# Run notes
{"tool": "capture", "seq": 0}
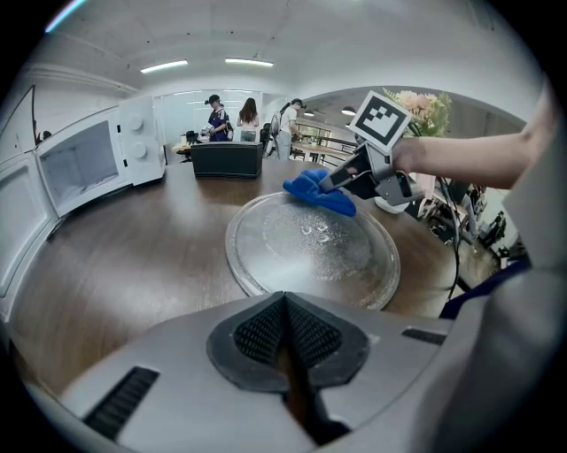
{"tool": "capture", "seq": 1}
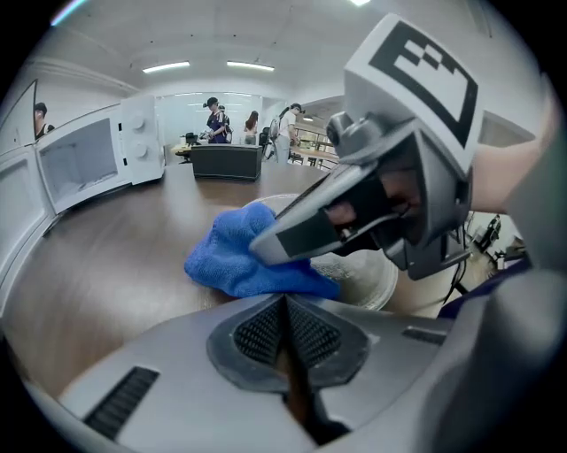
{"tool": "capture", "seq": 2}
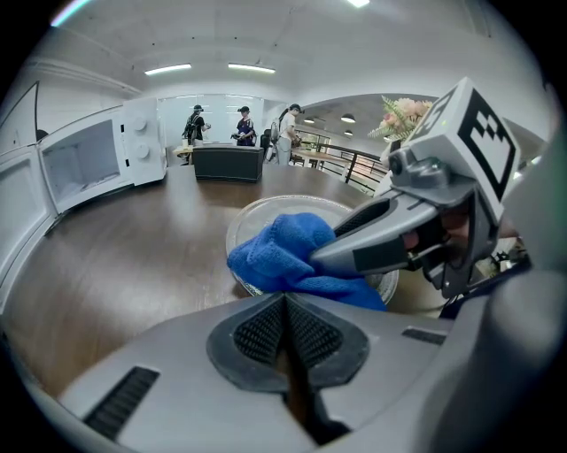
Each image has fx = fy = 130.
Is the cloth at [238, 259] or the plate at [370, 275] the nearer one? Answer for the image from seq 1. The cloth.
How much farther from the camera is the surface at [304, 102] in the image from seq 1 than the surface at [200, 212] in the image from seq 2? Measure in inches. 128.5 in.
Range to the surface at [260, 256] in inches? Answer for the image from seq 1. 4.4 in.
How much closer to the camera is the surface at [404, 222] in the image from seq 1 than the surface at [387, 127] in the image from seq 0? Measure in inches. 1.3 in.
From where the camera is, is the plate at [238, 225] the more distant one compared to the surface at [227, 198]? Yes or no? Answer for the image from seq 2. No.
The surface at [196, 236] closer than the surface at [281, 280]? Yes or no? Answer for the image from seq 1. No.
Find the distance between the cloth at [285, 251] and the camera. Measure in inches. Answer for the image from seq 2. 3.8 in.
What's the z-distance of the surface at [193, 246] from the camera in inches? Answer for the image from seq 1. 6.1 in.
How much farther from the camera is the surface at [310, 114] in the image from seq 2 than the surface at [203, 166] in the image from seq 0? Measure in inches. 152.5 in.
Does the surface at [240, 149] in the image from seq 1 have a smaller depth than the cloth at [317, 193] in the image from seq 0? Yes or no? No.
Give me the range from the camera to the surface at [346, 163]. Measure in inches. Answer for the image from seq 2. 91.3 in.
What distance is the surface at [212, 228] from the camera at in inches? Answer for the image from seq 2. 7.5 in.
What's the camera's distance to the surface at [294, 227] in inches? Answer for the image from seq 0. 7.8 in.
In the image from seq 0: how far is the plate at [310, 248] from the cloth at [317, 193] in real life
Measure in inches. 4.7 in.
